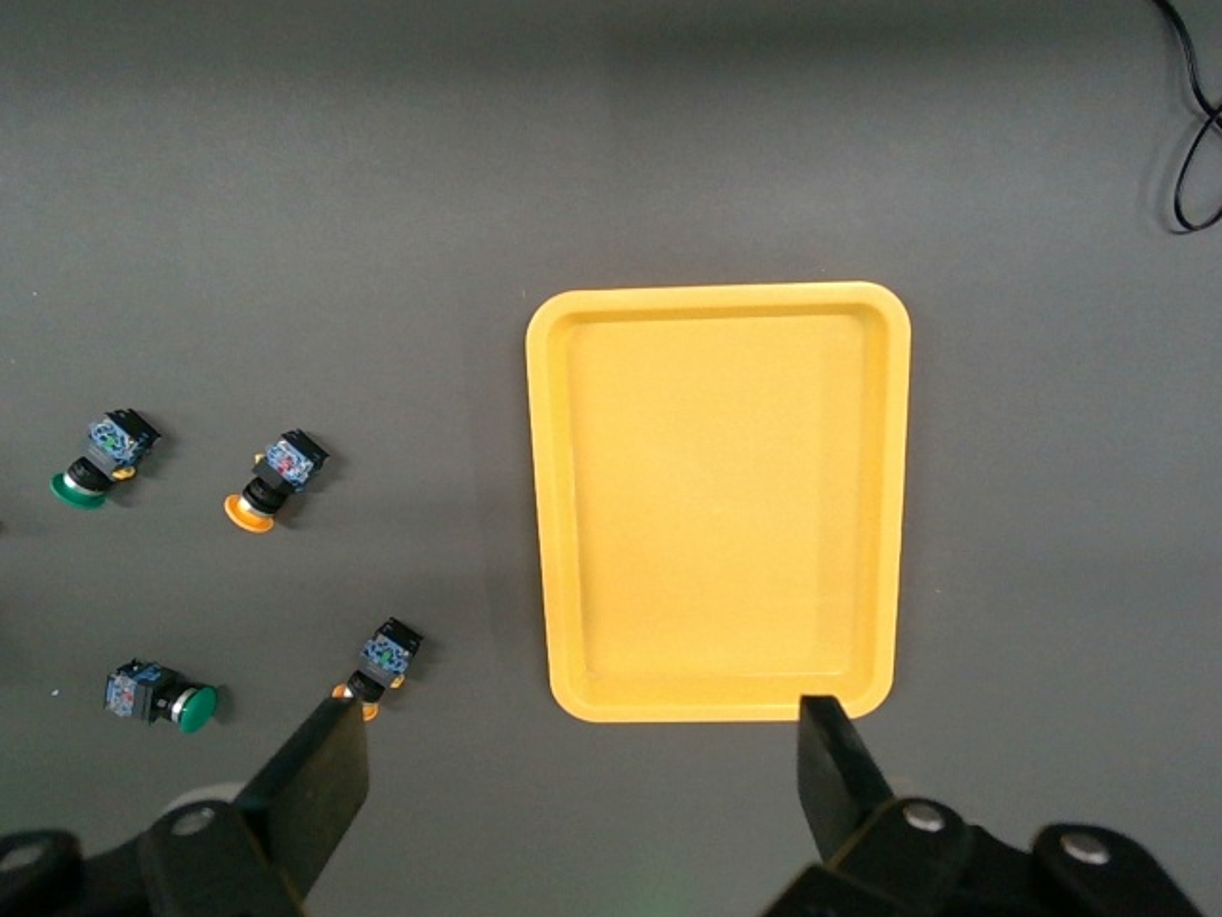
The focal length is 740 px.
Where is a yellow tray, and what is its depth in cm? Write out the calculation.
Location: (720, 501)
Opposite edges: (716, 285), (727, 720)
Apparent size = √((727 - 716)² + (720 - 285)²) = 435 px
Physical size ≈ 33.2 cm
Depth = focal length × physical size / apparent size = 740 × 33.2 / 435 = 56.5 cm
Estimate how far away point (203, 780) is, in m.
0.654
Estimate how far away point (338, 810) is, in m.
0.138
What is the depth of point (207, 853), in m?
0.097
